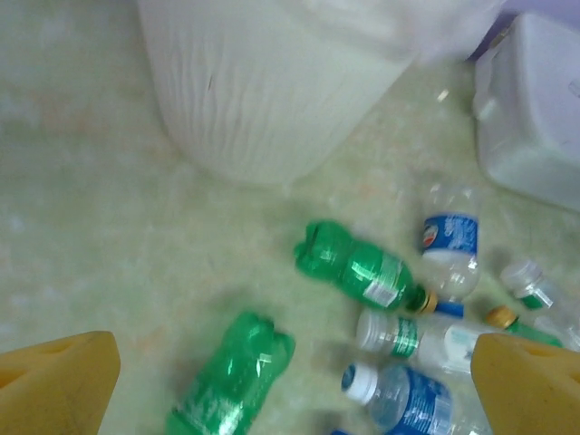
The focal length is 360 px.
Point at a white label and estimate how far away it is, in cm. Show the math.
Position in the image: (459, 340)
Endpoints: (454, 365), (463, 327)
Span in the image = sqrt((463 - 454)**2 + (365 - 327)**2) = 39 px
Physical span ~ 3.7 cm
Distance = focal length * physical span / span in the image = 360 * 3.7 / 39 = 34.2 cm
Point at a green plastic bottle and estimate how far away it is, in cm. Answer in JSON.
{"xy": [222, 403], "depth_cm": 26.5}
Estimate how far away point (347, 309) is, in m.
0.379
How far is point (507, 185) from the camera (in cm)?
49.8
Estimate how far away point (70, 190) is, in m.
0.347
